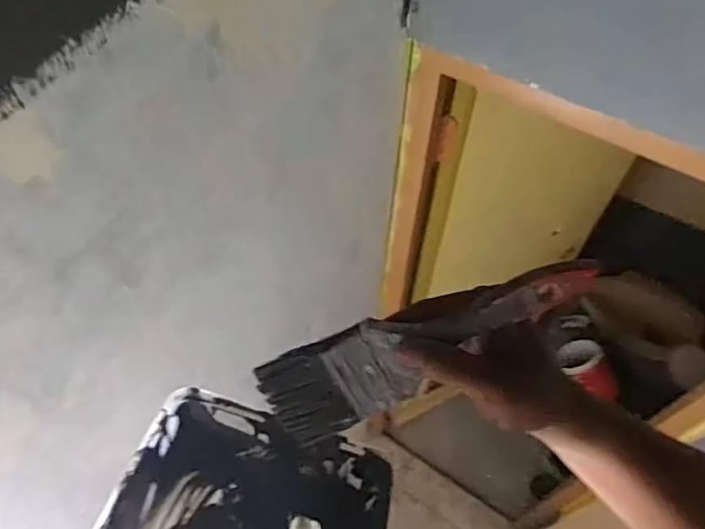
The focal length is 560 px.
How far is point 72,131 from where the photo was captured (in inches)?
15.17

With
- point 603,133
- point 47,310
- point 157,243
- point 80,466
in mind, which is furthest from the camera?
point 603,133

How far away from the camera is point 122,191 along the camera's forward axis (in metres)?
0.459

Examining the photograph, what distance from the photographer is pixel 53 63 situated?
34.8 cm

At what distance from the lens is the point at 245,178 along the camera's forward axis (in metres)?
0.622

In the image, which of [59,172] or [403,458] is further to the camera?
[403,458]

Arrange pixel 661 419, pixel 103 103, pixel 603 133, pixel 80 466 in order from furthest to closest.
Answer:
pixel 661 419 → pixel 603 133 → pixel 80 466 → pixel 103 103

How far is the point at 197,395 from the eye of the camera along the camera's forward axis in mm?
482

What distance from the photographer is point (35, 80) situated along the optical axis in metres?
0.342

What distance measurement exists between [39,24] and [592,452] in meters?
0.467

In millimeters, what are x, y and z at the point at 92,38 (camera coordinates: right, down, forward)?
(-178, -155, 365)

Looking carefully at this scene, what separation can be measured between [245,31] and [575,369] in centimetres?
210.2

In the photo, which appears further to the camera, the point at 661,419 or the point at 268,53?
the point at 661,419

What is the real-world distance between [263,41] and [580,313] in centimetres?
214.2

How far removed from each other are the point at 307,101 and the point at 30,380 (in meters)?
0.412

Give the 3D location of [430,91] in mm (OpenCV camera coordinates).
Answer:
(123, -276, 890)

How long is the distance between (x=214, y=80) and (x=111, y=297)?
0.226 m

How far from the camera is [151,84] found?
1.415 feet

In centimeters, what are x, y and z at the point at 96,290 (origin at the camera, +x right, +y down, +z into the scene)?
(-23.3, 2.3, 49.4)

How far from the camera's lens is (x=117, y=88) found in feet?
1.325

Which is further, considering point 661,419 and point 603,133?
point 661,419

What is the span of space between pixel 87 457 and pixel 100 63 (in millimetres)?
434

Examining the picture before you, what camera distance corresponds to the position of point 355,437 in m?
2.316
